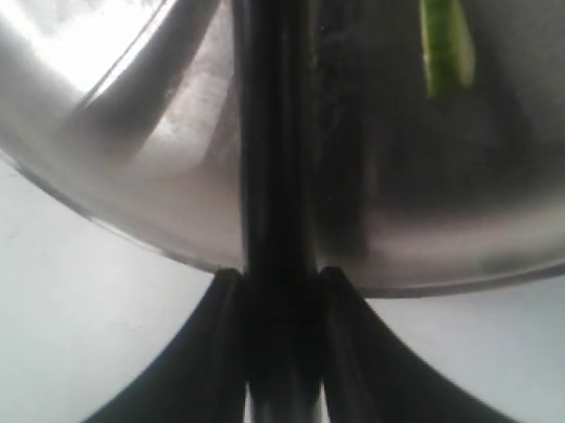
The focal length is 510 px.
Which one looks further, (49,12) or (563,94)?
(49,12)

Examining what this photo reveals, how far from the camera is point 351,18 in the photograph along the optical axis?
0.399 ft

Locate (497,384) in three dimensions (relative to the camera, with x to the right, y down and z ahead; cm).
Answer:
(6.5, 5.2, 16.1)

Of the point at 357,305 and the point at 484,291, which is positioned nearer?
the point at 357,305

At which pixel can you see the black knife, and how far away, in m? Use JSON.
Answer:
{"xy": [273, 122], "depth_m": 0.098}

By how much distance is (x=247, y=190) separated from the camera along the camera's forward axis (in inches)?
4.12

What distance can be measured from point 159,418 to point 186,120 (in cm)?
9.2

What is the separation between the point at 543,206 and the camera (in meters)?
0.129

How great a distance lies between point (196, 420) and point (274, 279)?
0.043 m

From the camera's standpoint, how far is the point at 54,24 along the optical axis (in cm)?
14.0

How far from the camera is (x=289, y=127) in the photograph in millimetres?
99

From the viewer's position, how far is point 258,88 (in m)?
0.097

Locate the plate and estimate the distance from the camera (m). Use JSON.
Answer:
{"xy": [94, 122], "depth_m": 0.148}

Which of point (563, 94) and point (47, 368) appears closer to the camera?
point (563, 94)

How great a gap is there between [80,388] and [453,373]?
0.462ft

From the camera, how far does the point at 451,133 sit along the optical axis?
0.127m

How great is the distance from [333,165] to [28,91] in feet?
0.297

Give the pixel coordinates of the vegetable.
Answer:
(446, 50)

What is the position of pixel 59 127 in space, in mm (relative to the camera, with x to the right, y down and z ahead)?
(-66, -25, 151)

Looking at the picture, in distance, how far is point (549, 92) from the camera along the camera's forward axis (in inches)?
4.68
